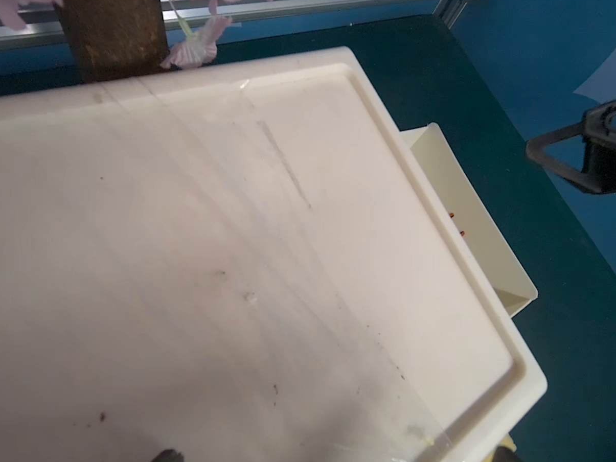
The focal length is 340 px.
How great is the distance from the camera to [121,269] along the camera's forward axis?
0.112 m

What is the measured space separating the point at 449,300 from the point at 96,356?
0.128m

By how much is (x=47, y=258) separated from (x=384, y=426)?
0.386 feet

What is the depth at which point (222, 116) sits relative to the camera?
0.143 m

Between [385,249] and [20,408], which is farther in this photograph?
[385,249]

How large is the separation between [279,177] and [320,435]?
0.089m

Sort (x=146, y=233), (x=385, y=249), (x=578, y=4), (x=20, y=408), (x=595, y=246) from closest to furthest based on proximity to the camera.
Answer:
(x=20, y=408) → (x=146, y=233) → (x=385, y=249) → (x=578, y=4) → (x=595, y=246)

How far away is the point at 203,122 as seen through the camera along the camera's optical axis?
14.0cm

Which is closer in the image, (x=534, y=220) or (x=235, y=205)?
(x=235, y=205)

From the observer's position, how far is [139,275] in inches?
4.43

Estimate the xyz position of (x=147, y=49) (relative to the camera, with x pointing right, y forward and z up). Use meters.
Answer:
(-0.081, 0.191, 0.086)

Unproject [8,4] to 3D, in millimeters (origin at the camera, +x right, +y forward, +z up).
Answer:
(-83, 109, 59)

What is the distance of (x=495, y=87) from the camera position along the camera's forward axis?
0.612 m

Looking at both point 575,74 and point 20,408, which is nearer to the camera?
point 20,408

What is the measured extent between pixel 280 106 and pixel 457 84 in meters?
0.516

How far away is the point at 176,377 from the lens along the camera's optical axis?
104 mm

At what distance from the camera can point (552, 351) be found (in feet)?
1.382

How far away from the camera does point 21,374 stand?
0.311 ft

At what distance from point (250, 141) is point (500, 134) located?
0.544 meters

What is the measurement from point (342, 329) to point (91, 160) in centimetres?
10.1

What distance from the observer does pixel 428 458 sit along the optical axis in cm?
11.5

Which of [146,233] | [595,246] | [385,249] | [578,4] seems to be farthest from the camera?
[595,246]

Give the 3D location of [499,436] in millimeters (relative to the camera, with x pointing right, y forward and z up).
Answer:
(76, 125, -76)
